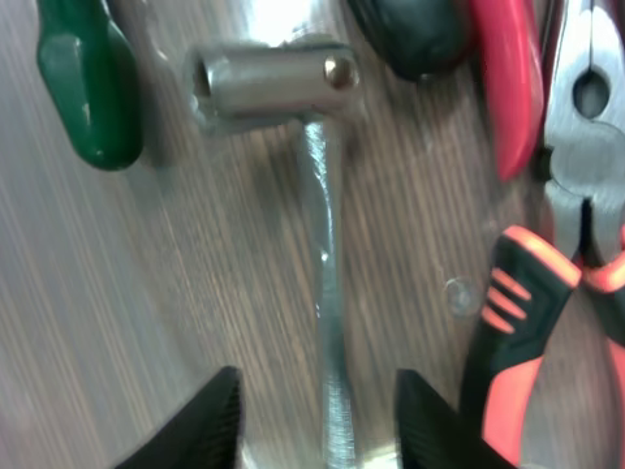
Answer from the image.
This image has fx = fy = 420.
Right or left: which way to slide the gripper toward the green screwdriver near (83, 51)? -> left
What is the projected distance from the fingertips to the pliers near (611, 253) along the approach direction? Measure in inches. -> 0.6
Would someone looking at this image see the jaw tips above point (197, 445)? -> yes
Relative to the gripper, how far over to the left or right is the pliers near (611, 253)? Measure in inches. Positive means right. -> +2.7
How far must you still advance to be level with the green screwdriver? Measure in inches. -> 1.3
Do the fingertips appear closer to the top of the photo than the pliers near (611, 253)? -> no
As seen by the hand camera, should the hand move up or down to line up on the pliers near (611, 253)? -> up
